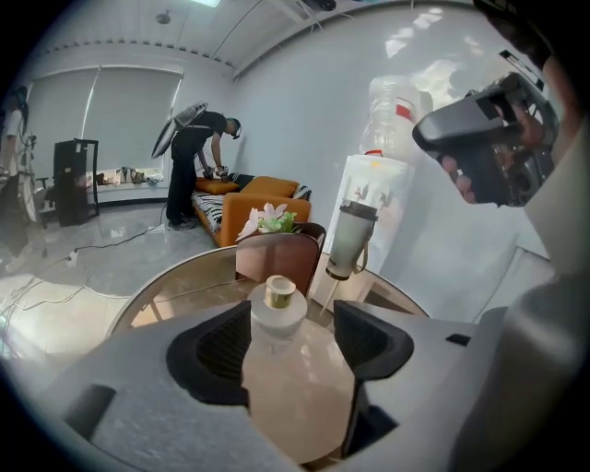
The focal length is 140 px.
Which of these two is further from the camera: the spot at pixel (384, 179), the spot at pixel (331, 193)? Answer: the spot at pixel (331, 193)
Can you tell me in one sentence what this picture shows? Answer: A wide fisheye view from a gripper over a round table in a bright room, with a tumbler, flowers, a water dispenser, and a person bending over a sofa in the background.
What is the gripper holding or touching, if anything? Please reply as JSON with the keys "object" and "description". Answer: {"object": "bottle or container", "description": "a pale, clear-looking item with a light-coloured cap, between the jaws; whether they are touching it is unclear"}
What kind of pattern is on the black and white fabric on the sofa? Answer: Zebra-like stripes
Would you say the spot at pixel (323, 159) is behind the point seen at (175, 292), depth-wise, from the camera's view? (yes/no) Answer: yes
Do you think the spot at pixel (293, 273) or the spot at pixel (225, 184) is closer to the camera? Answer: the spot at pixel (293, 273)
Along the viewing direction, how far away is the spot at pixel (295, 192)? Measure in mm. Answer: ~1112mm
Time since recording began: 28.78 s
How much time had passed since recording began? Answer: 28.78 s
